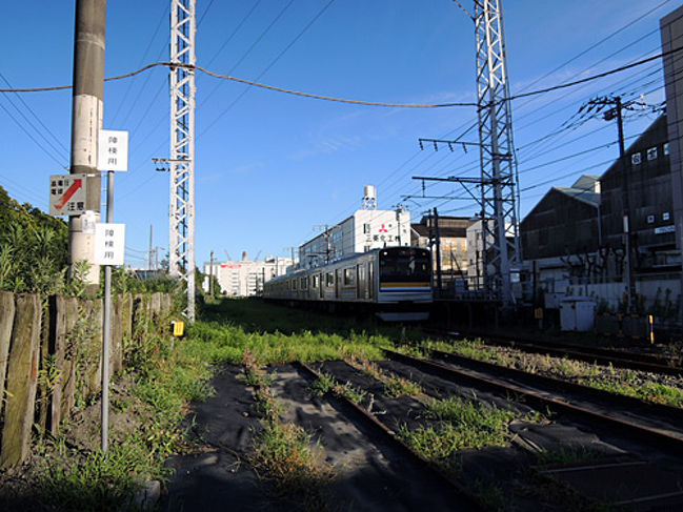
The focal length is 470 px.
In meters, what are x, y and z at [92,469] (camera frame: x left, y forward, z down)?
(1.90, 3.56, 1.63)

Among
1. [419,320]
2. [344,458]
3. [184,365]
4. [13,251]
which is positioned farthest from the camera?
[419,320]

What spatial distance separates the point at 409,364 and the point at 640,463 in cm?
557

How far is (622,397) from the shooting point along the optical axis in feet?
20.3

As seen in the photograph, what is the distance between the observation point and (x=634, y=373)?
25.6ft

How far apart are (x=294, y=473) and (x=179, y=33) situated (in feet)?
47.6

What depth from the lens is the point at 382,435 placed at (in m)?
4.94

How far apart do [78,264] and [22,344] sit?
2.01 metres

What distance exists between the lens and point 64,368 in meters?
4.43

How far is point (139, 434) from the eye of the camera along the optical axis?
4.51m

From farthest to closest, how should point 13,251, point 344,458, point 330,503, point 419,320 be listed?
point 419,320
point 13,251
point 344,458
point 330,503

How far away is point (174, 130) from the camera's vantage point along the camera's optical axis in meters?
14.7

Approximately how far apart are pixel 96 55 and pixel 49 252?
2.52 metres

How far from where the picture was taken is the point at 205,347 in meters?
10.7

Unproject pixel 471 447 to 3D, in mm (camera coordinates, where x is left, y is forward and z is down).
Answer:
(-1258, 4502, 1846)

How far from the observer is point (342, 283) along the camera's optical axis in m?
21.8

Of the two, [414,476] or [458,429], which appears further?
[458,429]

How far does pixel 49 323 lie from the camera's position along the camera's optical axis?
4222mm

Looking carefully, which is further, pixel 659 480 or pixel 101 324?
pixel 101 324

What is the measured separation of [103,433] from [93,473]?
1.21 feet

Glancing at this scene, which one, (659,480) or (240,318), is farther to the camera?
(240,318)

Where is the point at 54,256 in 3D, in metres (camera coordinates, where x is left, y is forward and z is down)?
(3.62, 5.90, 0.00)

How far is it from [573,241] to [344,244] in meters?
37.9
